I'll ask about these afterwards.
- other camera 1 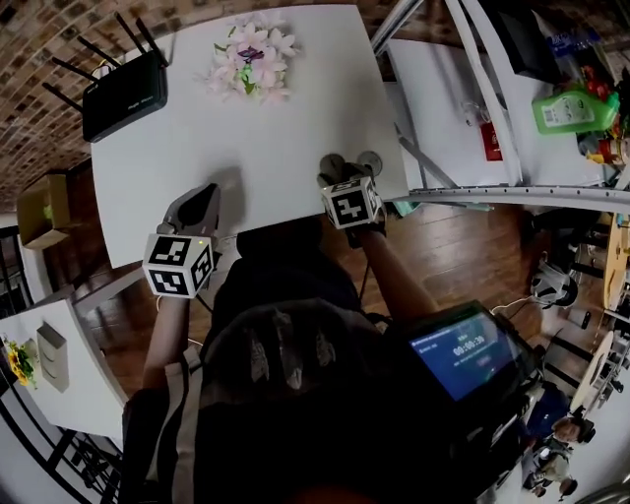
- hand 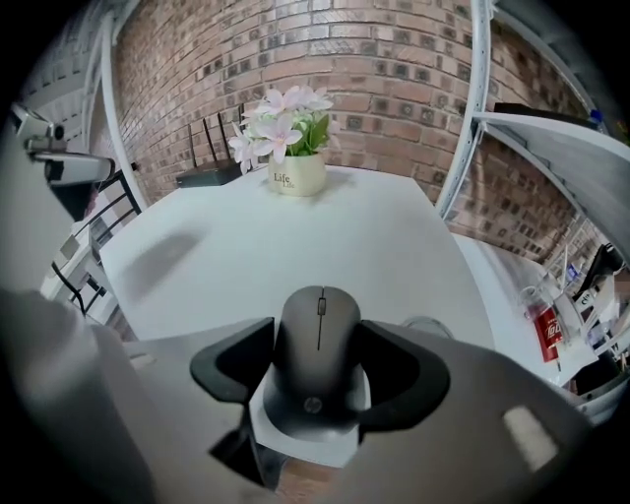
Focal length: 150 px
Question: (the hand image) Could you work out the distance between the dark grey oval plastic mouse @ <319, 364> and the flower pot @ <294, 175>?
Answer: I get 28.2 cm.

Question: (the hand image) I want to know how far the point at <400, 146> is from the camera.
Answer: 38.2 cm from the camera.

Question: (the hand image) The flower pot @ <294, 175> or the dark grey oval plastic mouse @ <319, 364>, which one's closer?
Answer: Closer: the dark grey oval plastic mouse

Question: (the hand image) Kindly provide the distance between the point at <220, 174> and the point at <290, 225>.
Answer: It comes to 32.0 cm.

